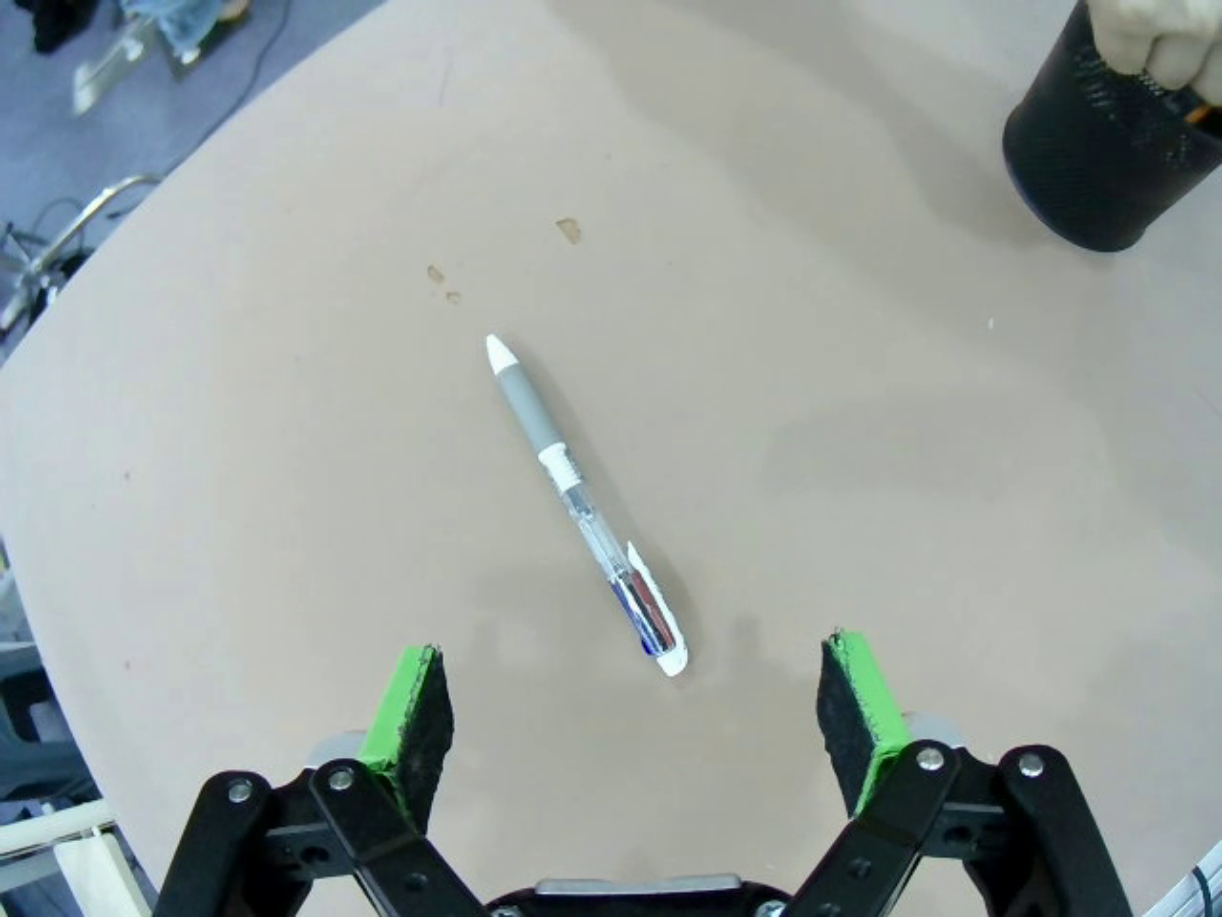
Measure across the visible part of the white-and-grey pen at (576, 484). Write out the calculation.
Real size ≈ 13.9 cm
Endpoints: (493, 335), (680, 670)
Size in the image = √((680 - 493)² + (670 - 335)²) = 384 px
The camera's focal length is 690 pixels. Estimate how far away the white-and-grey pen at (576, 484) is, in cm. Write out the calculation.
Depth = focal length × real size / size in the image = 690 × 13.9 / 384 = 25.0 cm
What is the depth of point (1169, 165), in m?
0.159
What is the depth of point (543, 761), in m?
0.241
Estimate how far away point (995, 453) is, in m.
0.229
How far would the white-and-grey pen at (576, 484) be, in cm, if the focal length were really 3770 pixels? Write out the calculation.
Depth = focal length × real size / size in the image = 3770 × 13.9 / 384 = 136.5 cm
